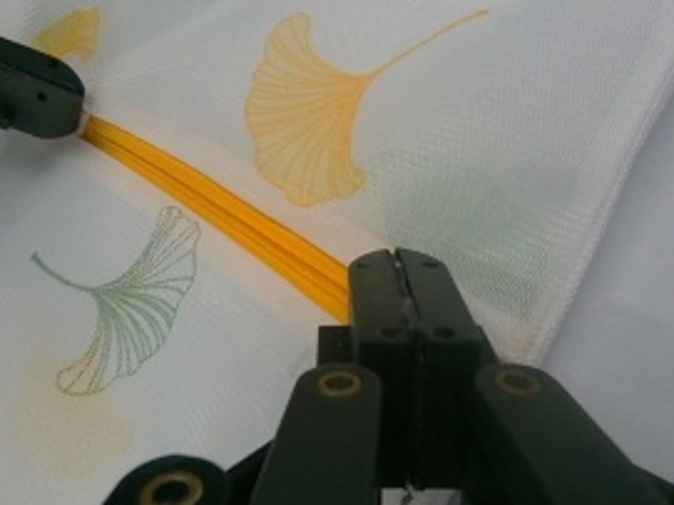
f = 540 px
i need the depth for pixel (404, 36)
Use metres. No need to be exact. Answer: 0.13 metres.
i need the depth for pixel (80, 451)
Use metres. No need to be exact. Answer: 0.14 metres.
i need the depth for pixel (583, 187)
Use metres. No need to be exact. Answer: 0.10 metres.
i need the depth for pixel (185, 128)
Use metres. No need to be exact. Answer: 0.16 metres.
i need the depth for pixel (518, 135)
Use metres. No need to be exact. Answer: 0.11 metres.
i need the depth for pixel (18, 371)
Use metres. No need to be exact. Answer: 0.16 metres.
